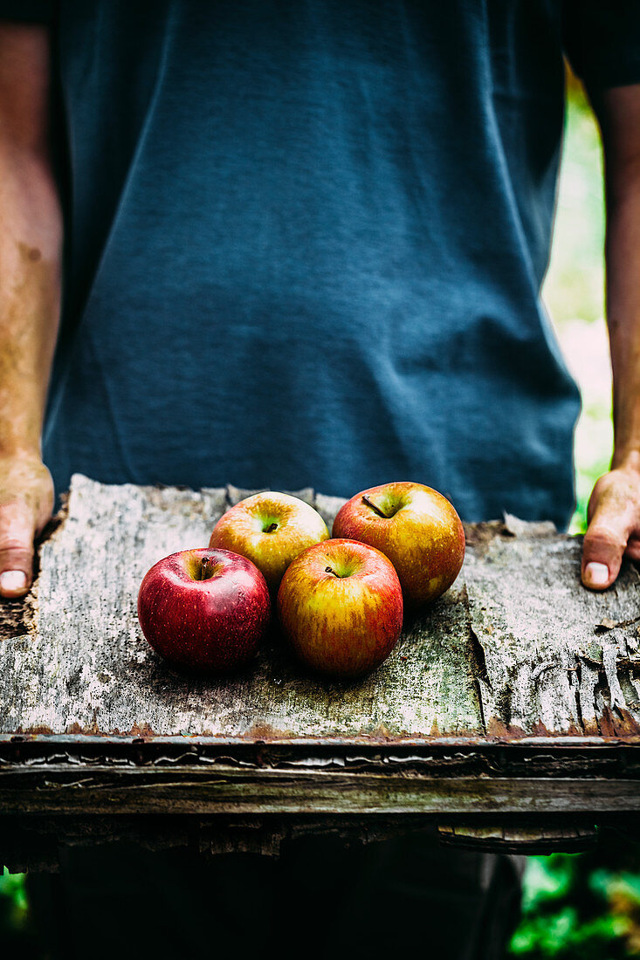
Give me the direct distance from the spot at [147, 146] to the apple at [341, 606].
420 mm

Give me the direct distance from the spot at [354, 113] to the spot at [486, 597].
393 mm

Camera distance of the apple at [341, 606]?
512 mm

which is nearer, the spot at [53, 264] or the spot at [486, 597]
the spot at [486, 597]

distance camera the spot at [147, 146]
735 mm

